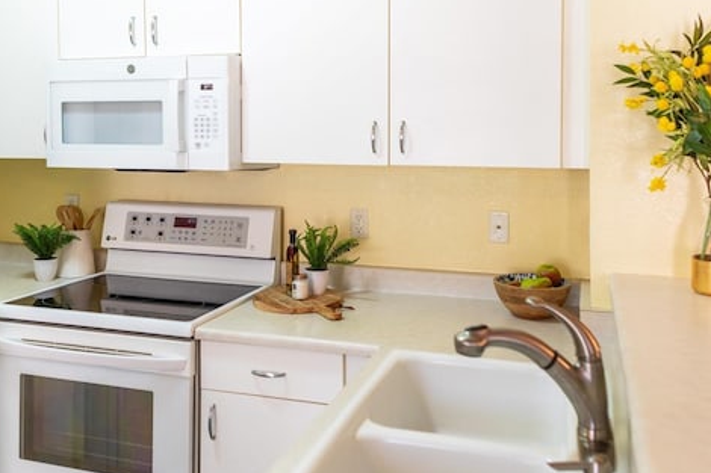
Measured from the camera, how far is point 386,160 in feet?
7.47

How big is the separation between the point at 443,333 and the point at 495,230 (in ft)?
1.72

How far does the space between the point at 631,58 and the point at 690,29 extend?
0.16m

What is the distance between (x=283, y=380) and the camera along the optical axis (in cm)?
213

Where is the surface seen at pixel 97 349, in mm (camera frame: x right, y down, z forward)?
(-778, 341, 2260)

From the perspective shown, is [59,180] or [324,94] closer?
[324,94]

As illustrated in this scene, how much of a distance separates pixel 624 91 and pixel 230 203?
1489 mm

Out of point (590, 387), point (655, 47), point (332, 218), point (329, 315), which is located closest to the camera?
point (590, 387)

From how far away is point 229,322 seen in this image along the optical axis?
224cm

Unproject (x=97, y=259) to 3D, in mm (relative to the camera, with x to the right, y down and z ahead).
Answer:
(-1033, 90, 2985)

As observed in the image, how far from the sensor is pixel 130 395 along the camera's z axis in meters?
2.25

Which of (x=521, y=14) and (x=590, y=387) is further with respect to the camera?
(x=521, y=14)

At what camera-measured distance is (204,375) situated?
2.20 m

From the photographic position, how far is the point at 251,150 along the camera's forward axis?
7.97ft

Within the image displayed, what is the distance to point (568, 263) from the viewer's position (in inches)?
96.5

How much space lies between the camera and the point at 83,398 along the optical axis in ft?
7.56

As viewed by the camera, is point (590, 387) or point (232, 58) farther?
point (232, 58)

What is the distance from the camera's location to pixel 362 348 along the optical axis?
6.68 ft

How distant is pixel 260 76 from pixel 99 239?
108 centimetres

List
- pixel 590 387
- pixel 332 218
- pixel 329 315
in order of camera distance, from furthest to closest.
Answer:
pixel 332 218
pixel 329 315
pixel 590 387

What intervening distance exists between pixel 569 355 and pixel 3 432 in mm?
1780

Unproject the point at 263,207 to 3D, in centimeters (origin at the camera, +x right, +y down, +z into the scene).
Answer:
(-34, -11, 275)

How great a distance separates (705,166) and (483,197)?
85 centimetres
